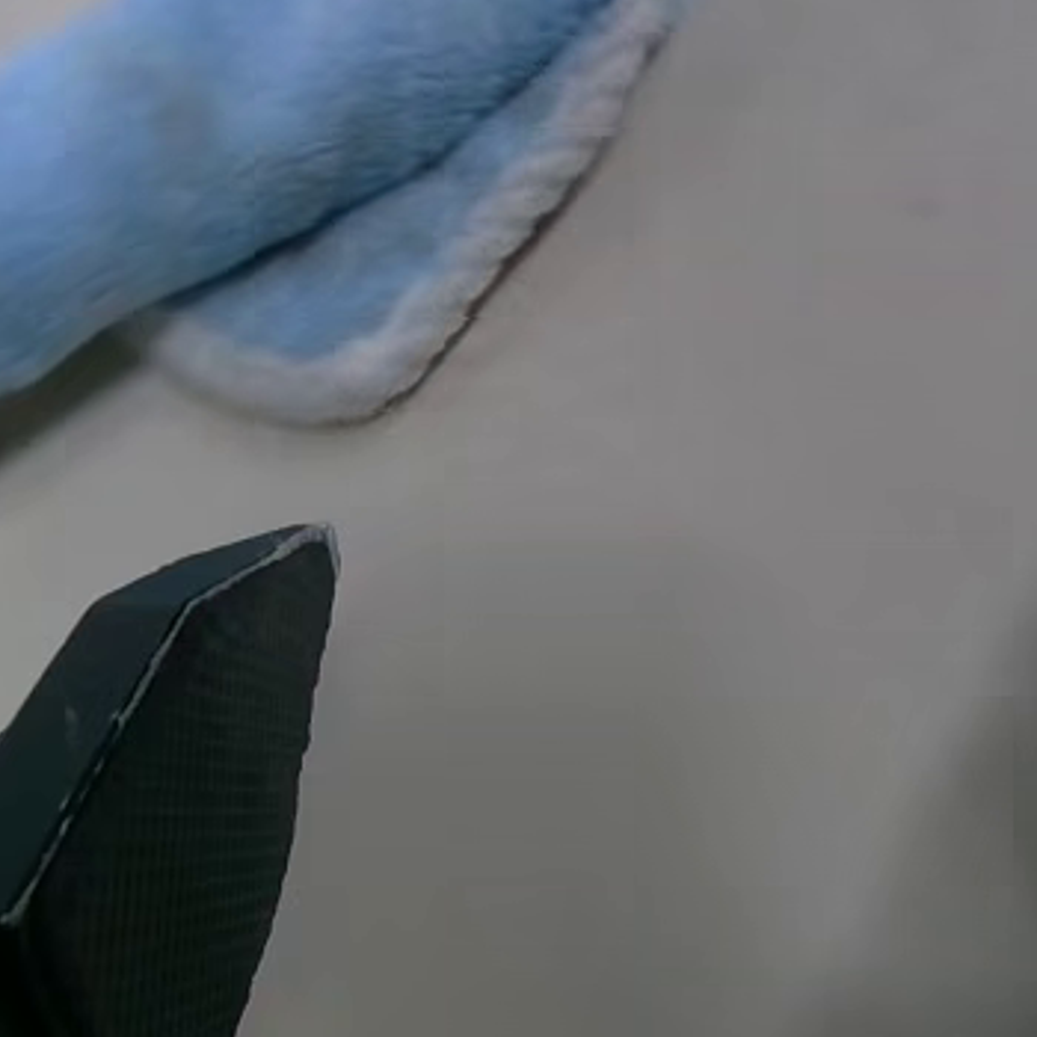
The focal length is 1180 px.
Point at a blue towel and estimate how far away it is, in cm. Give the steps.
Location: (386, 16)
Edges: (18, 57), (392, 395)
Size in pixels = √((392 - 18)² + (395 - 57)²) = 504 px
Physical size ≈ 6.6 cm
Distance = focal length × physical size / size in pixels = 1180 × 6.6 / 504 = 15.5 cm
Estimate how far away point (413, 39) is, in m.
0.162
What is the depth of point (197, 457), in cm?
16.1
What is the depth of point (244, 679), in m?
0.082
